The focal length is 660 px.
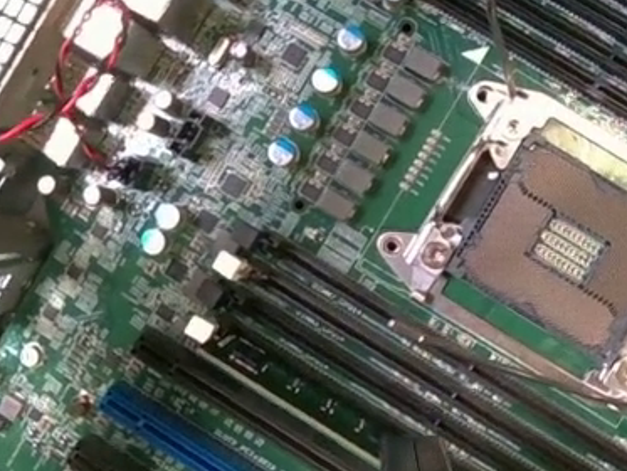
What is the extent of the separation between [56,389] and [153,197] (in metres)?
0.07

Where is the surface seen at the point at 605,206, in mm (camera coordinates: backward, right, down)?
(-201, 92, -9)

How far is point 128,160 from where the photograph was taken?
0.669 ft

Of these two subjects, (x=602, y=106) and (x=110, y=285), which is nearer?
(x=602, y=106)

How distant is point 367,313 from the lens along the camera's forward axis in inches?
8.36

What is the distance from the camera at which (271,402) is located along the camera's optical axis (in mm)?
216

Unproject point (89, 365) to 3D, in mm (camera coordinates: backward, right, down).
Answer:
(-227, -74, 43)

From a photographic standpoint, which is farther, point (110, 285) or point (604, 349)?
point (110, 285)

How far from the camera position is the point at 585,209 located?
0.661ft

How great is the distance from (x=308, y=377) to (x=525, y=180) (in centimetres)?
9.2

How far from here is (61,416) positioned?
22.9 centimetres

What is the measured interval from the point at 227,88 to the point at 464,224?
0.291 ft

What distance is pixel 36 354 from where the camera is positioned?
0.23 metres

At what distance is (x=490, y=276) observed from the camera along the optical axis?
206 millimetres

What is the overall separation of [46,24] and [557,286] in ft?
0.56

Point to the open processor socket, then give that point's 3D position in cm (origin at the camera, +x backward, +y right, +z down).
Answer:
[569, 241], at (-20.5, 8.1, 0.2)

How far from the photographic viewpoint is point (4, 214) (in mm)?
219
